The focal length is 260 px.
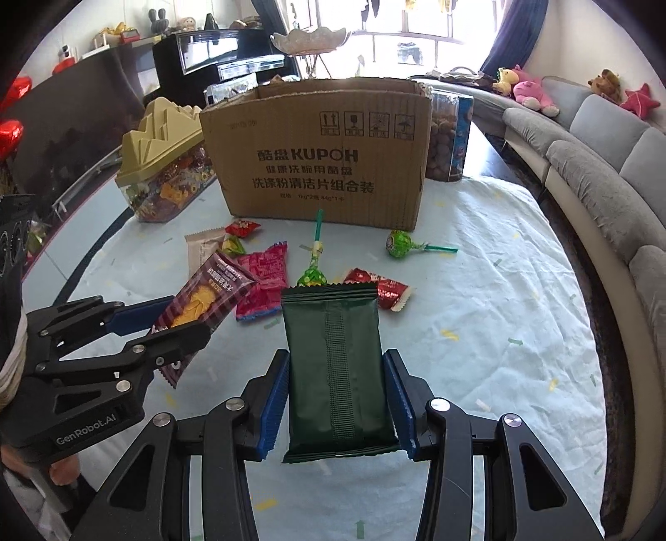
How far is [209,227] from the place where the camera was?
0.994ft

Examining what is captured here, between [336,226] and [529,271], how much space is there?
225mm

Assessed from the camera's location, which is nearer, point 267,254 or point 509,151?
point 267,254

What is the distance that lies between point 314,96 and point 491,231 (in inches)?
9.65

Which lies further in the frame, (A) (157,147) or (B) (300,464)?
(A) (157,147)

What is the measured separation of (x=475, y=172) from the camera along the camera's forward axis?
37.8 centimetres

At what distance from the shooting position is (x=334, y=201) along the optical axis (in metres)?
0.259

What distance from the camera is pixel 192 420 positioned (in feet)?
0.222

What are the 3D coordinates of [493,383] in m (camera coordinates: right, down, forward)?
(0.119, 0.073, 0.158)

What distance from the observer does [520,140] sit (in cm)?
104.0

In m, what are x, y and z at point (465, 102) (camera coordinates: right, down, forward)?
(0.176, -0.250, 0.249)

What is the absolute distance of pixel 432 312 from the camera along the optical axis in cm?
20.4

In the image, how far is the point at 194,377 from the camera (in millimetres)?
177

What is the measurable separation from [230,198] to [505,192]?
0.389 metres

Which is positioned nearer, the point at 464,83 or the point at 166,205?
the point at 166,205

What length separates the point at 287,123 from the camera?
0.195m

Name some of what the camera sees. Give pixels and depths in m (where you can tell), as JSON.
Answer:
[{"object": "tall snack container", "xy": [448, 137], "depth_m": 0.291}, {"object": "dark green packet", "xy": [337, 366], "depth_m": 0.111}, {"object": "round table", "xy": [499, 333], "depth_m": 0.184}, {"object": "red wafer pack", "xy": [264, 283]}, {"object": "grey sofa", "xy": [603, 166]}, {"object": "open brown cardboard box", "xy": [320, 158], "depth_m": 0.220}]

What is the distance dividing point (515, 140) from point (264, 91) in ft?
5.240
